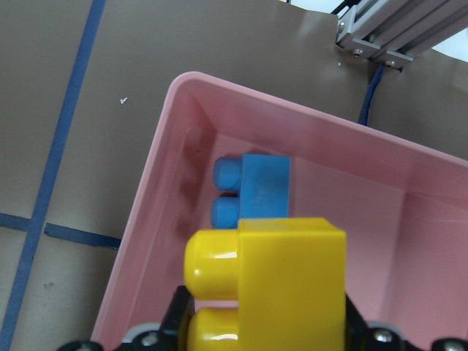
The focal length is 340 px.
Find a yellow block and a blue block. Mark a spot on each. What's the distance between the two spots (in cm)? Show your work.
Yellow block: at (281, 266), depth ≈ 11.6 cm
Blue block: at (259, 177), depth ≈ 25.9 cm
Offset across the image ≈ 3.0 cm
Depth offset = 25.9 - 11.6 = 14.3 cm
Straight-line distance = sqrt(offset across the image^2 + depth offset^2) = sqrt(3.0^2 + 14.3^2) = 14.6 cm
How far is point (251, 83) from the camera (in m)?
0.30
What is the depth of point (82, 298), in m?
0.27
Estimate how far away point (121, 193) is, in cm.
27.9
